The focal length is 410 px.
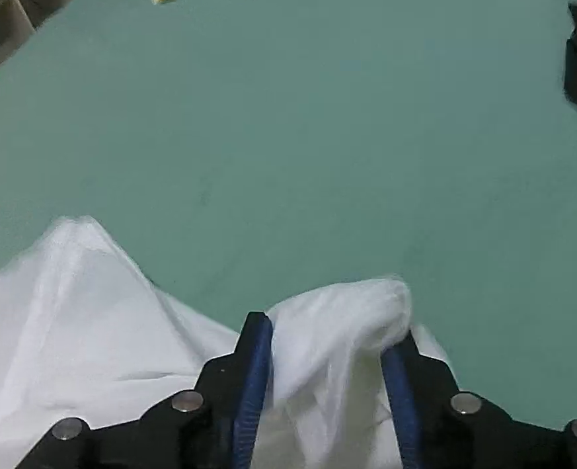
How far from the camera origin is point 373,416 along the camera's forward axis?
12.2 cm

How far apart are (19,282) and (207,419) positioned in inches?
9.55

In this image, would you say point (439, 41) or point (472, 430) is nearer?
point (472, 430)

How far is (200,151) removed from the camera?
280mm

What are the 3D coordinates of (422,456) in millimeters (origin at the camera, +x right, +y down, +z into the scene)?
(24, 42, 66)

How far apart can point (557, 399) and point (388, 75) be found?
0.784 ft

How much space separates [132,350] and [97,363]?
23 millimetres

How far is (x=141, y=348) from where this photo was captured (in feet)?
0.579

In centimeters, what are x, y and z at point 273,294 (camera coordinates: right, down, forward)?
(-0.7, 2.9, 19.4)

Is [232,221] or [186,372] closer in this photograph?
[186,372]

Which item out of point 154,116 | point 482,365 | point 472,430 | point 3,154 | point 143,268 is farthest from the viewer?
point 3,154

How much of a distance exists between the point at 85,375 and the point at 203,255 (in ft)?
0.301

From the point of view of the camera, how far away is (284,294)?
192mm

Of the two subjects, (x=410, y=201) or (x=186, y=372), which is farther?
(x=410, y=201)

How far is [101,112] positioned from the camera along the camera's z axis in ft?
1.225

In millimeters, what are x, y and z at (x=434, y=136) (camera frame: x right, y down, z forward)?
(86, -58, 227)

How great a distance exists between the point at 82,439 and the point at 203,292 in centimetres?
14.1

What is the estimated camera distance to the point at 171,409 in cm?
7.7

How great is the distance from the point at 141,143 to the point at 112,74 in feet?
0.625

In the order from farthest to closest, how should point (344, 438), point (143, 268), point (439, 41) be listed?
1. point (439, 41)
2. point (143, 268)
3. point (344, 438)

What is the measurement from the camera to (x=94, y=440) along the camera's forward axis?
0.070 meters

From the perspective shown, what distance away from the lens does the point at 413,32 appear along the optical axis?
1.012 ft

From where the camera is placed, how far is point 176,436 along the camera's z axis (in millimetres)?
69
